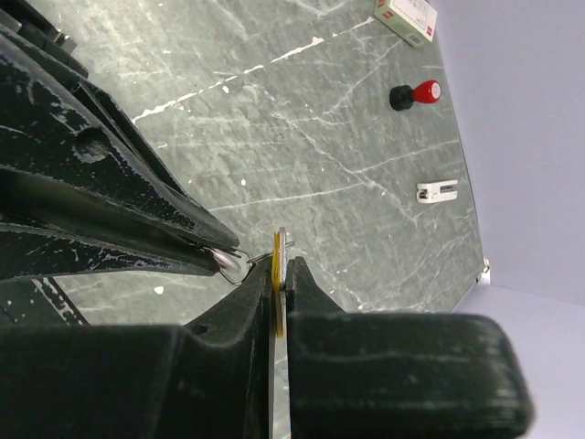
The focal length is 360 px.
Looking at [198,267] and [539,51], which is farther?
[539,51]

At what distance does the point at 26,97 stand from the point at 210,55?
1.262ft

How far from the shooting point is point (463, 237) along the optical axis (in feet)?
2.569

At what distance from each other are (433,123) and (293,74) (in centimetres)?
33.0

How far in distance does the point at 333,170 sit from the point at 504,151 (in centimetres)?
39.9

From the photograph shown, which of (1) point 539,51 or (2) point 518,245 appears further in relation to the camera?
(2) point 518,245

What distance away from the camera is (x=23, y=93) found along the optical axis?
0.064 meters

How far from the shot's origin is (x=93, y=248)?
0.323 feet

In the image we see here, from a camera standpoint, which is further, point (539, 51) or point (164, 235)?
point (539, 51)

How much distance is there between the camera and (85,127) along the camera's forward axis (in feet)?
0.257

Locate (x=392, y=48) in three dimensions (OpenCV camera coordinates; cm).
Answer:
(15.4, -28.0, 59.2)

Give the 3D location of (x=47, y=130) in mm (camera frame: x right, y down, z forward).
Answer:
(-51, -17, 72)

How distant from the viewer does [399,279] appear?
2.165ft

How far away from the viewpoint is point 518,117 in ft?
2.154

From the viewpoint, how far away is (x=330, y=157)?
0.532 metres

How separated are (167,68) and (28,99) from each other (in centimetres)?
35.8

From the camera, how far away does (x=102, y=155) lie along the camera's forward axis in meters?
0.086
